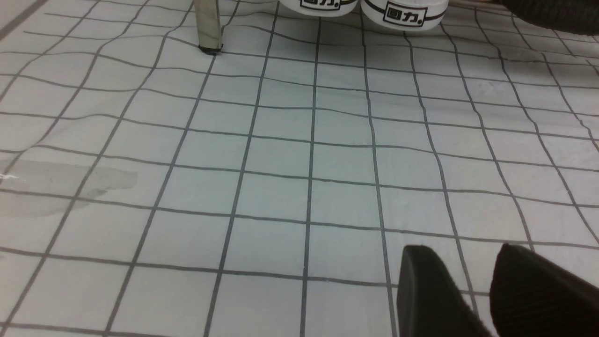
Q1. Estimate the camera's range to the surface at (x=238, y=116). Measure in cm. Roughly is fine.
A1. 33 cm

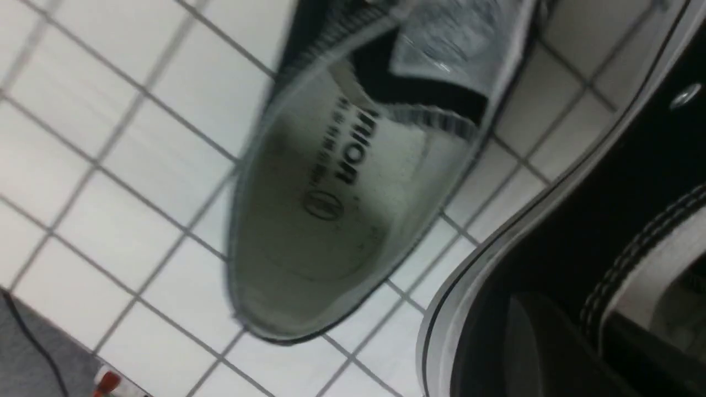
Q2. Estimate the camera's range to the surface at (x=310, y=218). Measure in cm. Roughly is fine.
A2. 21 cm

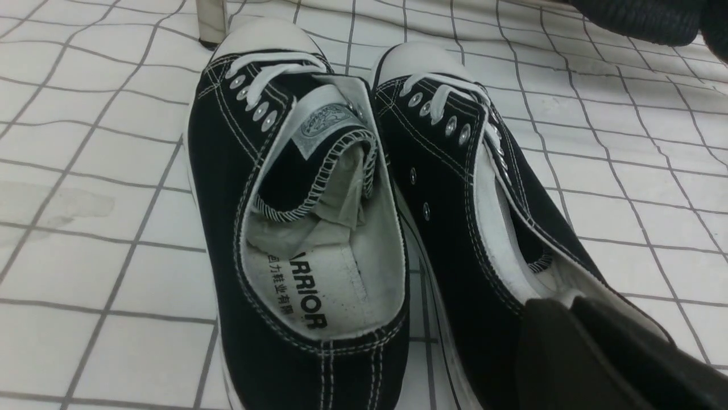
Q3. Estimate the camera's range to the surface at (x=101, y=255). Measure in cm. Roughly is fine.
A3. 24 cm

